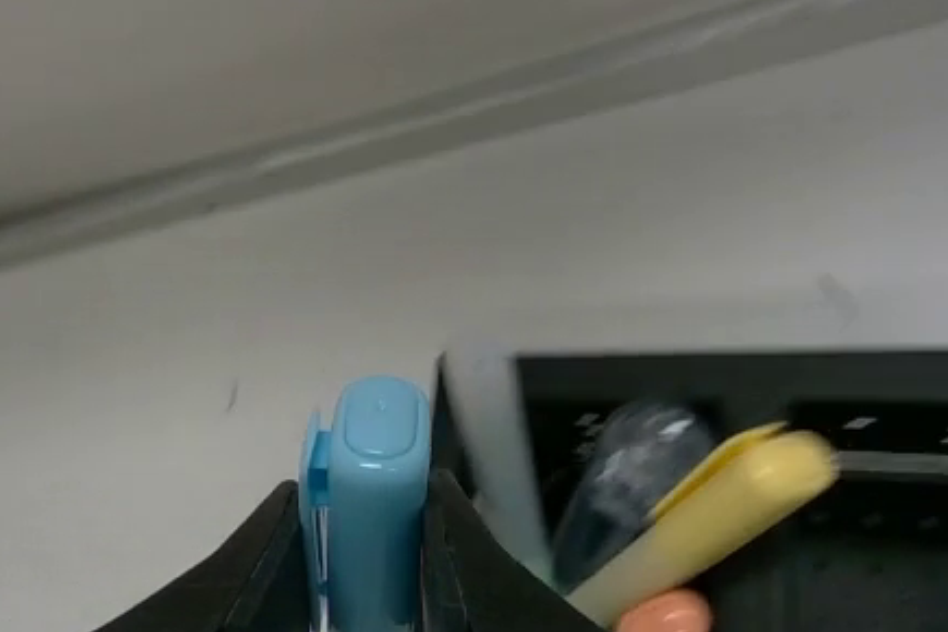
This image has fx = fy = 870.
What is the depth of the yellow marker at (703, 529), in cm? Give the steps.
Actual size: about 1.9 cm
Edge pixels: (675, 487), (722, 558)
Size in pixels = sqrt((722 - 675)^2 + (558 - 487)^2) = 85 px
Depth = focal length * actual size / size in pixels = 870 * 1.9 / 85 = 19.4 cm
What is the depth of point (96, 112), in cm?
49.2
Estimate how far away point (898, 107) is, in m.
0.369
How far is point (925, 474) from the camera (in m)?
0.273
